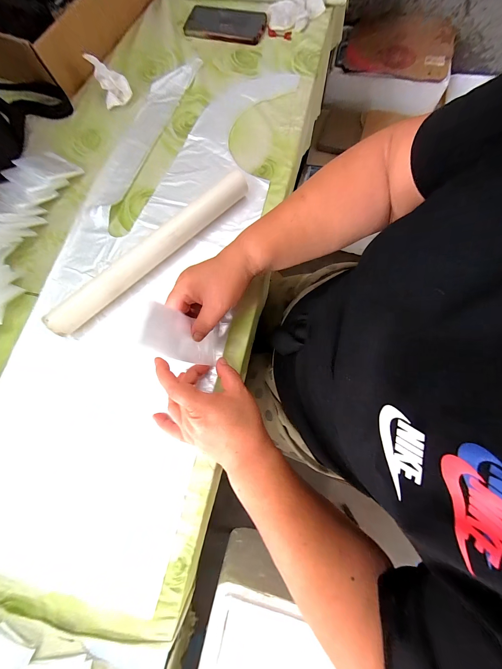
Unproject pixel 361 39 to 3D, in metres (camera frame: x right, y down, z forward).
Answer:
(0.413, -1.100, 0.902)

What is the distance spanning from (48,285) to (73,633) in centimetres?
44.6

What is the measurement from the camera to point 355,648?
0.614ft

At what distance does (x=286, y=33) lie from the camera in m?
0.496

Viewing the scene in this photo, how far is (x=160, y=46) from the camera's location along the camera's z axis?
459mm

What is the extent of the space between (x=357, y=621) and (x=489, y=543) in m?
0.149

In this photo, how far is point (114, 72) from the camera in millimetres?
427

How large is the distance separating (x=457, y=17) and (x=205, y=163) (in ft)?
4.567

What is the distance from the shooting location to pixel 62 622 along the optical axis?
27.7cm

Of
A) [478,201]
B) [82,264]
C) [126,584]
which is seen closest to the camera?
[478,201]

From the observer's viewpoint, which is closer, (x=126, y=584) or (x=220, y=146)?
(x=126, y=584)

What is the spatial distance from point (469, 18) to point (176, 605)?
76.53 inches

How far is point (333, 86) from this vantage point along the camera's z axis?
880mm

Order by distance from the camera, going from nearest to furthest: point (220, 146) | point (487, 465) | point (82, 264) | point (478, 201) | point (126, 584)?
point (487, 465), point (478, 201), point (126, 584), point (82, 264), point (220, 146)

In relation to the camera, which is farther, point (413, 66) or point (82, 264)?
point (413, 66)

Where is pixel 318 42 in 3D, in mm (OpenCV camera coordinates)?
(140, -604, 500)

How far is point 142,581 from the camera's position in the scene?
0.287 meters

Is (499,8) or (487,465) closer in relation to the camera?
(487,465)

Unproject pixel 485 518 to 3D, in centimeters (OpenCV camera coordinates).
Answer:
(12.1, 9.5, 12.5)

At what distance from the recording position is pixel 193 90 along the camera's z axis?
456 millimetres

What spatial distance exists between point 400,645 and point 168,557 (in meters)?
0.247

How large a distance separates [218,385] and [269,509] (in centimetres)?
15.6

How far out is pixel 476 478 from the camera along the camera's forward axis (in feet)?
0.424
